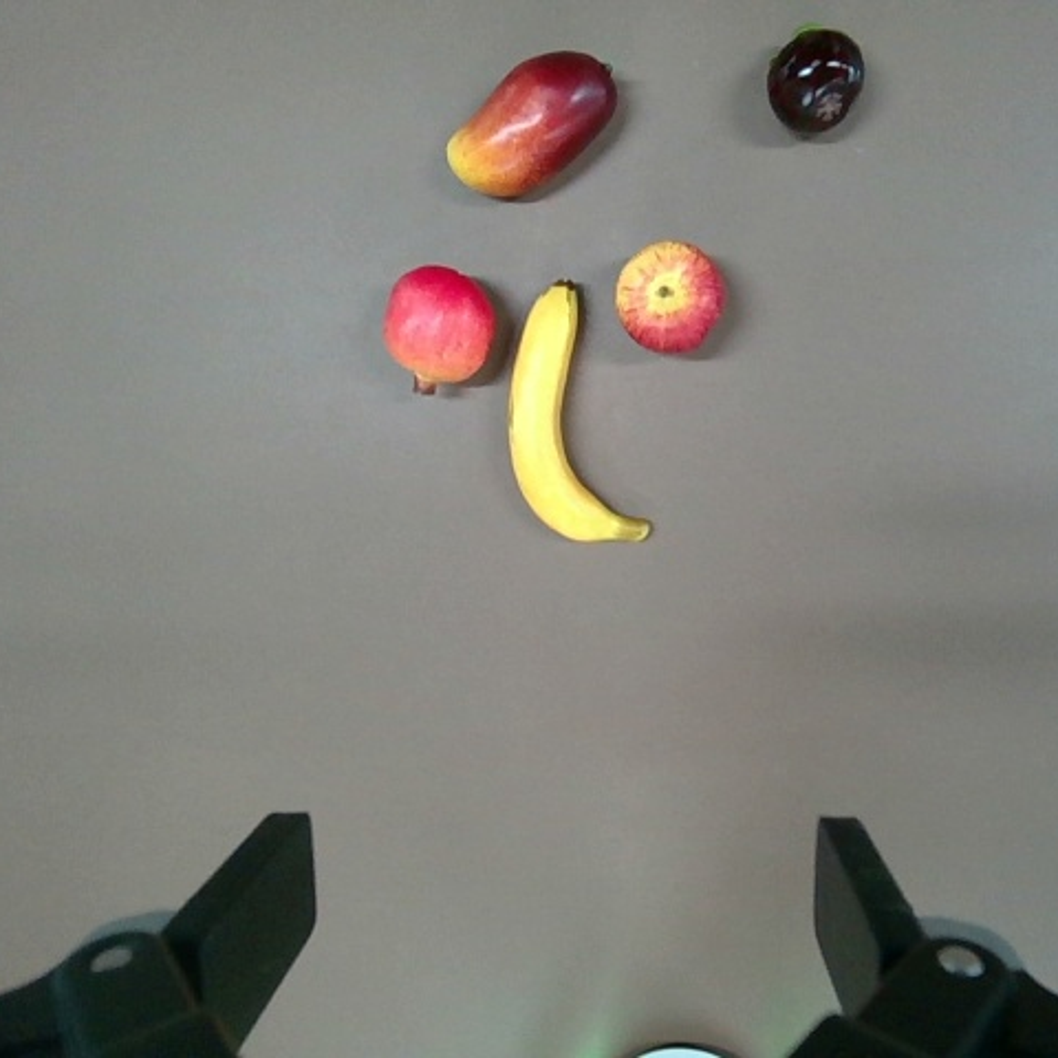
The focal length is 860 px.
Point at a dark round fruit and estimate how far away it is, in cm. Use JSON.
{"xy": [818, 71], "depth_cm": 53.2}
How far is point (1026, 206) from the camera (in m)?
0.58
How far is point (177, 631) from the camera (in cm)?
70.1
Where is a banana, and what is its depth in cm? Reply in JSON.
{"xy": [549, 483], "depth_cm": 61.0}
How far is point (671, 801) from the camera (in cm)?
67.6
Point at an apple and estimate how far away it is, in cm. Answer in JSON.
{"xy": [671, 292], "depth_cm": 55.2}
